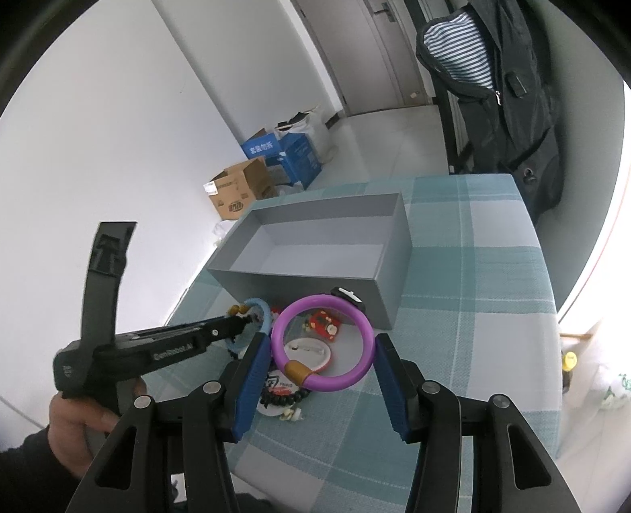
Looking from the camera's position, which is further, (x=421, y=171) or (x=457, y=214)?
(x=421, y=171)

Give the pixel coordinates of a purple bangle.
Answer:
(323, 342)

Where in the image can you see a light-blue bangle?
[262,313]

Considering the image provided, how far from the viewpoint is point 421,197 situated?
28.1 centimetres

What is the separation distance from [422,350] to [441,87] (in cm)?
94.1

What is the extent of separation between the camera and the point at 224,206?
109.3 cm

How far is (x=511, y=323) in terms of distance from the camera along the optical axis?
136mm

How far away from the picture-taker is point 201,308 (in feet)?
0.982

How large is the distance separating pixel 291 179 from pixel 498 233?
1.245 m

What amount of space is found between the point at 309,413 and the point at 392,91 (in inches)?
99.10

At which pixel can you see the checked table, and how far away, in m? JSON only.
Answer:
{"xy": [476, 278], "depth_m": 0.177}

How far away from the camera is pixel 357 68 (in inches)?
72.01

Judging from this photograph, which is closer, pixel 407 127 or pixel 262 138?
pixel 262 138

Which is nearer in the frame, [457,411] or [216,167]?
[457,411]

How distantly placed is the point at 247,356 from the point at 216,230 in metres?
1.155

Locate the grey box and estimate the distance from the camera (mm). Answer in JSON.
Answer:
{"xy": [312, 286], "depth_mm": 175}

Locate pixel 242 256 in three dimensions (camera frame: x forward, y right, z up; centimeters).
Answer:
(28.1, -8.5, 0.1)

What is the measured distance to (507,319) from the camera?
0.458 ft

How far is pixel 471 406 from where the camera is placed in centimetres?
6.0

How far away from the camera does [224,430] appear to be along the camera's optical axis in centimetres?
5.5

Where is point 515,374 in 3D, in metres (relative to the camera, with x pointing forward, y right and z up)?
(0.110, 0.134, -0.076)
